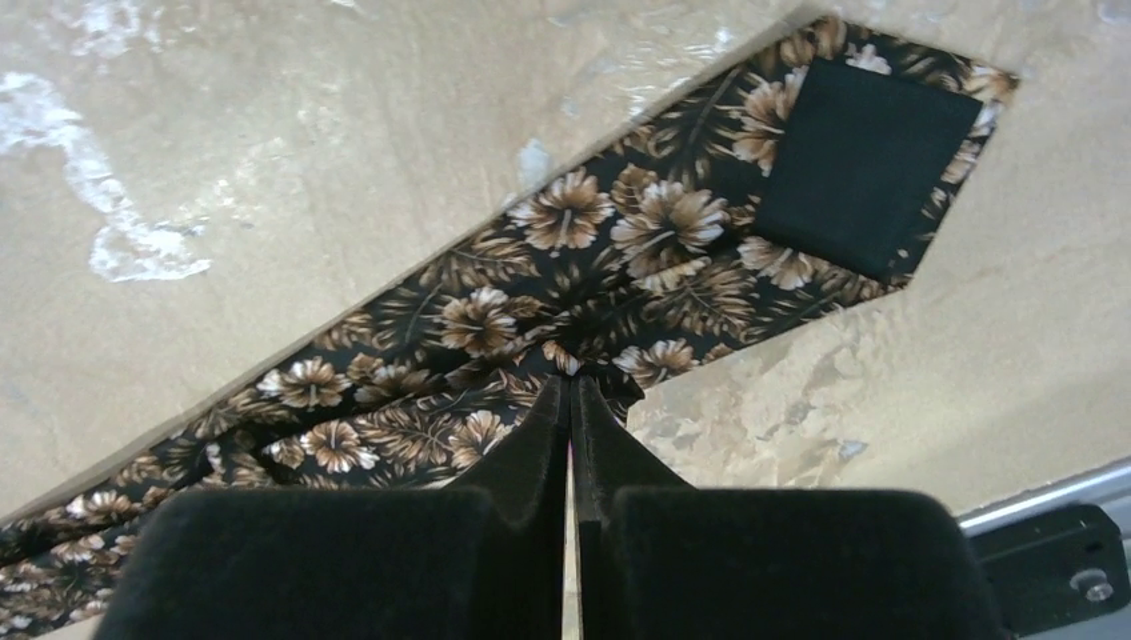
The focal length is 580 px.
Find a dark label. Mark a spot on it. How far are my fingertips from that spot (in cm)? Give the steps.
Where the fingertips would meet: at (569, 389), depth: about 15.0 cm
Dark label: at (860, 160), depth: about 14.4 cm
Forward = object depth - fingertip depth = 14.4 - 15.0 = -0.6 cm
Right of the fingertips: about 7.3 cm
Down from the fingertips: about -5.7 cm
Straight-line distance = sqrt(forward^2 + right^2 + down^2) = sqrt((-0.6)^2 + 7.3^2 + (-5.7)^2) = 9.3 cm
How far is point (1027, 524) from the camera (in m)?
0.226
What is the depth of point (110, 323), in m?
0.173
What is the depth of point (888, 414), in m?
0.198
